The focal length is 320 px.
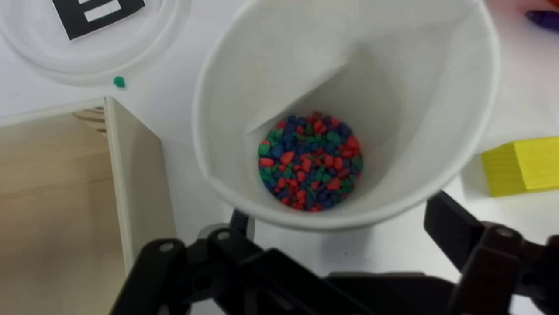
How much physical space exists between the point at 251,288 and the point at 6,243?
0.171m

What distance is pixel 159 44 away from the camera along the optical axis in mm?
210

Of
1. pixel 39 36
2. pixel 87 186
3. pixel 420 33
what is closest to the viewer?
pixel 420 33

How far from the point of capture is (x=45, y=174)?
18.8 centimetres

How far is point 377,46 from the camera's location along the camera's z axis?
0.143 m

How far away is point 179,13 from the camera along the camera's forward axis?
0.705ft

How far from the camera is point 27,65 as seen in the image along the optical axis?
0.205m

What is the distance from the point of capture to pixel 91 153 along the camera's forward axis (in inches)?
7.41

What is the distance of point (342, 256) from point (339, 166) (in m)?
0.052

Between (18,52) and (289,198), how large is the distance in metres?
0.198

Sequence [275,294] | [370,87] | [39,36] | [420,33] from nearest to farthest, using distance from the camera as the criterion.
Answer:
[275,294], [420,33], [370,87], [39,36]

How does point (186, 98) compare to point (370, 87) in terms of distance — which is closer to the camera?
point (370, 87)

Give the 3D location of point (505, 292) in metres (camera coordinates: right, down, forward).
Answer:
(0.052, 0.031, 0.074)

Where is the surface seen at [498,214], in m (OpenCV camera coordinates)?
(0.128, 0.032, 0.190)

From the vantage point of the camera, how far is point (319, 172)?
19.1cm

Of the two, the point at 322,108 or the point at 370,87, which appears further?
the point at 322,108

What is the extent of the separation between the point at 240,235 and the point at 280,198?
0.269ft

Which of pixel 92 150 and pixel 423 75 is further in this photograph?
pixel 92 150

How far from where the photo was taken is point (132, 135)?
152mm

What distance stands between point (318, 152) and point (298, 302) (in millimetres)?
128

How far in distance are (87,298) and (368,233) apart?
15.9 cm

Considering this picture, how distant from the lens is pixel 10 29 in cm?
20.9

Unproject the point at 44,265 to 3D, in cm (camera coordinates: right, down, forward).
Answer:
(-13.1, 5.8, 17.7)
